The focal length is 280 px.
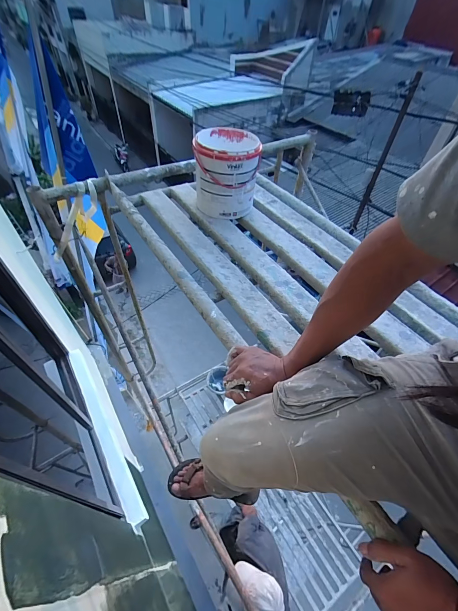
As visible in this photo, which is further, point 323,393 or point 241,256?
point 241,256

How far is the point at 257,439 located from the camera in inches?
15.38

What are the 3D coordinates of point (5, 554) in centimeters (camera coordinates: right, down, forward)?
(-33.4, 37.3, 41.9)

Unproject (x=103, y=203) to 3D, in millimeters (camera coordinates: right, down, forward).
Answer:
(-465, -380, 1056)

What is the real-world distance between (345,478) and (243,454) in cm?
13.7

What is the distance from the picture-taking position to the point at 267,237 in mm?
815

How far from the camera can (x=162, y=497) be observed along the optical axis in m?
2.369

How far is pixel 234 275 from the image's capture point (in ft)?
2.281

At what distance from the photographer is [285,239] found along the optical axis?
81.0cm

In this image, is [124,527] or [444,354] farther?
[124,527]

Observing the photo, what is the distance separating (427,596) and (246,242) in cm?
71.7

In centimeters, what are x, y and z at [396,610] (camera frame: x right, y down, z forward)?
(20.7, 37.7, 33.5)

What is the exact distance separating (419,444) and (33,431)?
82.25 inches

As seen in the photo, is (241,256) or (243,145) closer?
(241,256)

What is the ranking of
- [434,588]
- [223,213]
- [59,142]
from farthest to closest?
[59,142] > [223,213] > [434,588]

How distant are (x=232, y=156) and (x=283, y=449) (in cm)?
67.1

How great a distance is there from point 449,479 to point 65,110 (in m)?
2.887

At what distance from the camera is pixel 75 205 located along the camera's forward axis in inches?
39.77

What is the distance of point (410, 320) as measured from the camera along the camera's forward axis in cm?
64.5

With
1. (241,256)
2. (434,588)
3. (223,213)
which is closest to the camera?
(434,588)

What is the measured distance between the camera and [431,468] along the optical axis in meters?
0.338

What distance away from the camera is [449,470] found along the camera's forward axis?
1.084 ft

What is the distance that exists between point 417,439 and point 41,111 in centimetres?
272.1
